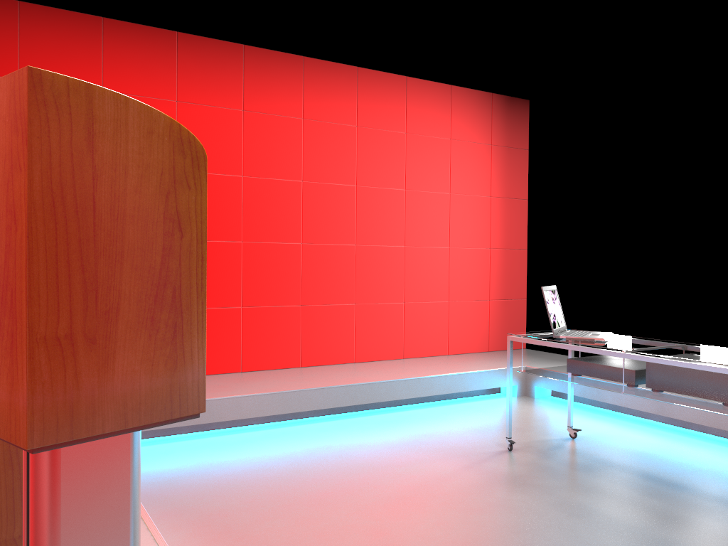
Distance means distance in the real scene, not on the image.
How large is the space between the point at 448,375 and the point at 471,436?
862 mm

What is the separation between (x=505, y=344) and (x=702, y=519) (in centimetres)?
351

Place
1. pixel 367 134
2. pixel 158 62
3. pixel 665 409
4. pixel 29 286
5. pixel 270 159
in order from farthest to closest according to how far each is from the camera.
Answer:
pixel 367 134 > pixel 270 159 > pixel 158 62 > pixel 665 409 > pixel 29 286

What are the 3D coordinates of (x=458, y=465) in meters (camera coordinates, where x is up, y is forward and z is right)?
(-1.05, 3.43, 0.51)

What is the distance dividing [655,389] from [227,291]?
118 inches

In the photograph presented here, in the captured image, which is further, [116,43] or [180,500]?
[116,43]

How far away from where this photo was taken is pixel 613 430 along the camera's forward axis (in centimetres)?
419

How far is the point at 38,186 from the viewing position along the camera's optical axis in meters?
0.67

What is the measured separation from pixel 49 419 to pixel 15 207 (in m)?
0.23

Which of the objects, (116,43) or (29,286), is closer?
(29,286)

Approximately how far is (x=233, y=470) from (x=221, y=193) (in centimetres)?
220

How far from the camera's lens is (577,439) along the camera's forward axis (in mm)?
3962

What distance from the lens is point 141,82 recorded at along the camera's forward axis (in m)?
4.41

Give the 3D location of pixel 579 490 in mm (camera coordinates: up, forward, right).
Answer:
(-1058, 3072, 1048)

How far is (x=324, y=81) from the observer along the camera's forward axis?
5145 millimetres

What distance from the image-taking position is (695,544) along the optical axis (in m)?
2.49

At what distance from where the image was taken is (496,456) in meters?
3.61

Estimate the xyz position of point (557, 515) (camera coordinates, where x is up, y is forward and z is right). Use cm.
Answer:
(-106, 276, 85)

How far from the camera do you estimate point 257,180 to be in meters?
4.87

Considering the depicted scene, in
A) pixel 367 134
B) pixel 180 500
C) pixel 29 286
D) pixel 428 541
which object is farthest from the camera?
pixel 367 134

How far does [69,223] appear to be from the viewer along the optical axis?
2.28 feet

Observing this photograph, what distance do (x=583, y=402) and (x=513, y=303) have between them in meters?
1.48

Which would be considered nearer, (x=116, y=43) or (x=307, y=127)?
(x=116, y=43)
